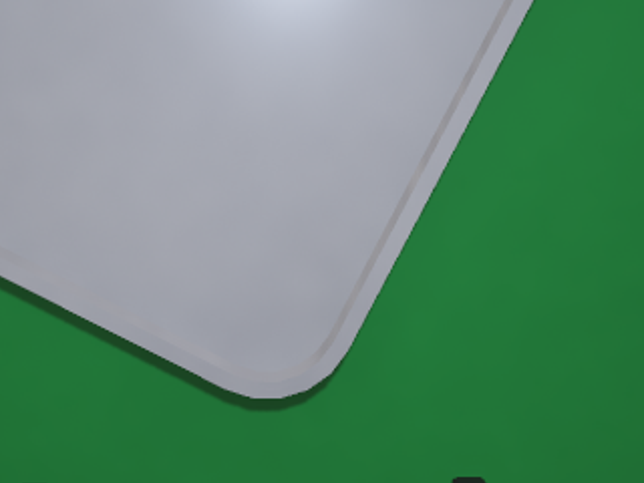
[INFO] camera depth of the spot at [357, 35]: 15.0 cm
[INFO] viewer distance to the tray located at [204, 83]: 14.7 cm
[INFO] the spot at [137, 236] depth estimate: 14.9 cm
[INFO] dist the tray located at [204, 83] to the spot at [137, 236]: 4.3 cm
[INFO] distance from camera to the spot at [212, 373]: 14.3 cm
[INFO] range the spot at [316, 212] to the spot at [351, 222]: 0.9 cm
